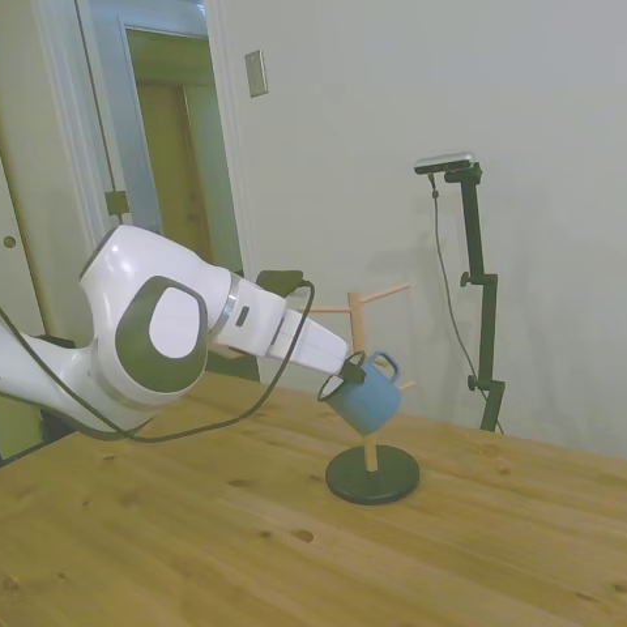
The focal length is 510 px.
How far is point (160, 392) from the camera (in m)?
0.435
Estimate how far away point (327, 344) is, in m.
0.503
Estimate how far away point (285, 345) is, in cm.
49.2
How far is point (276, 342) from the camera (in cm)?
49.6
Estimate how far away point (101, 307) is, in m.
0.452
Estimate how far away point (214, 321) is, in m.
0.518
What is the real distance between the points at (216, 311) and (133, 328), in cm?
10.5
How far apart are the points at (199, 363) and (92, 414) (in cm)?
12.0
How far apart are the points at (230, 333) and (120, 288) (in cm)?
11.6
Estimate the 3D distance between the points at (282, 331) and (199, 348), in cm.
8.9
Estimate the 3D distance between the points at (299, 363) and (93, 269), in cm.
21.1
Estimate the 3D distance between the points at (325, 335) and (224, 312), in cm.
10.4
